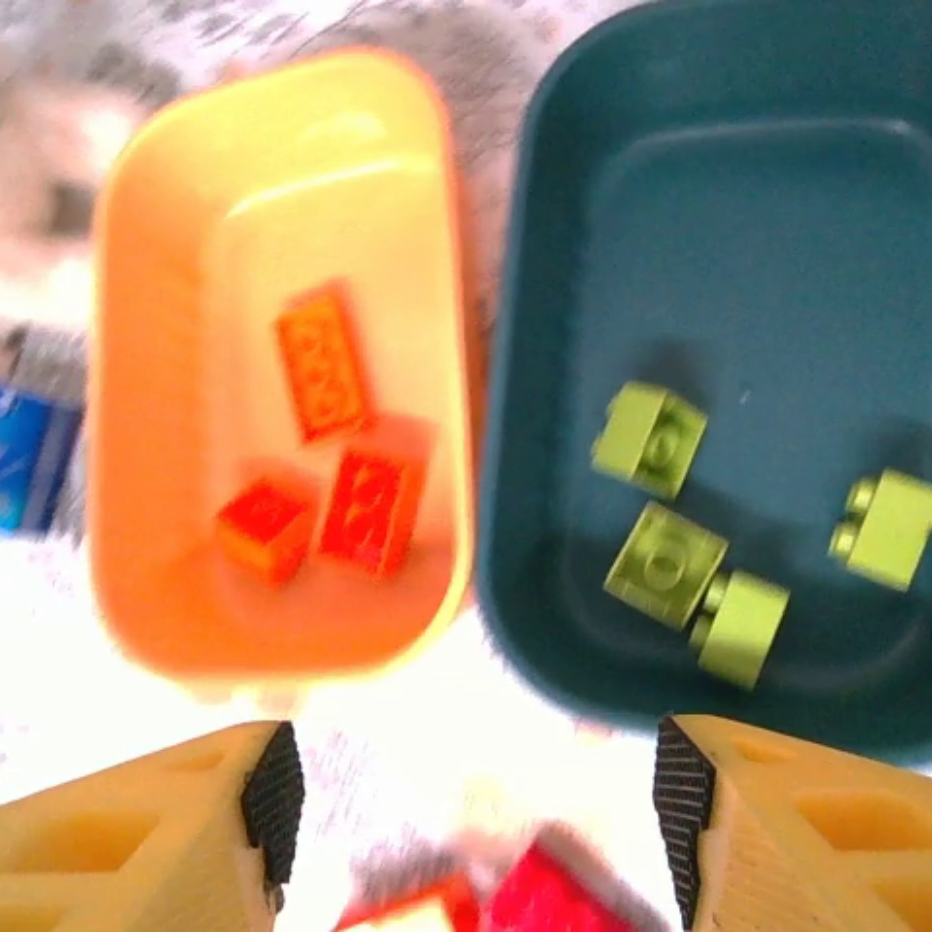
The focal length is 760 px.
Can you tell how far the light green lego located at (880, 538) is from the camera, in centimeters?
24.2 centimeters

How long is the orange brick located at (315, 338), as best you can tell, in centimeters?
6.3 centimeters

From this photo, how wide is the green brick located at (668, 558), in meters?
0.032 meters

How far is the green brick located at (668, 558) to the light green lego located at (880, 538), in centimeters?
6.9 centimeters

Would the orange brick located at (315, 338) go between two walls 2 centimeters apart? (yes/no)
no

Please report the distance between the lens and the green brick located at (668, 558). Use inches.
10.8 inches

